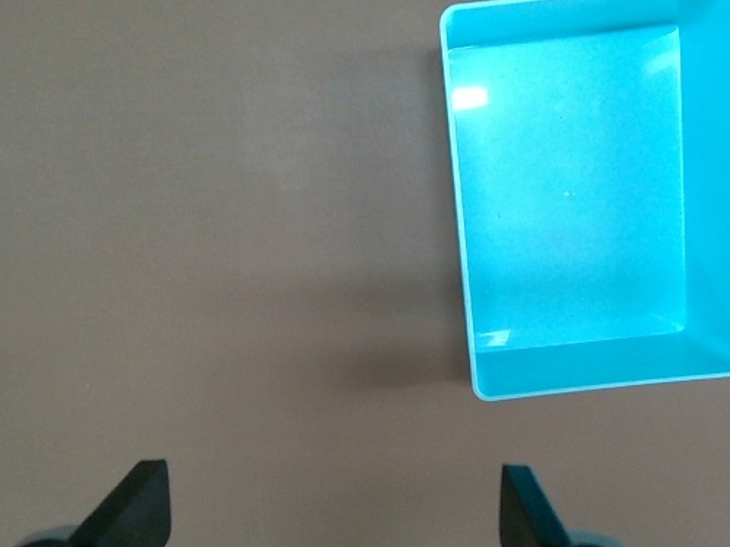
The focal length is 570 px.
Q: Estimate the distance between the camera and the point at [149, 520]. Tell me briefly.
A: It's 138 millimeters away.
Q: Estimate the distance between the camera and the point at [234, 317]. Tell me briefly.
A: It's 578 millimeters away.
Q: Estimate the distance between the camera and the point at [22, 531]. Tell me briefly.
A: It's 629 millimeters away.
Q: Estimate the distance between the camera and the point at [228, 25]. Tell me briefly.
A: It's 532 millimeters away.
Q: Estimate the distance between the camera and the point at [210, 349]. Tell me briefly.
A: It's 584 millimeters away.
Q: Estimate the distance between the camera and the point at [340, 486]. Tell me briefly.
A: It's 603 millimeters away.
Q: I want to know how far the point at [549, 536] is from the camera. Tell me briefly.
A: Around 114 millimeters.
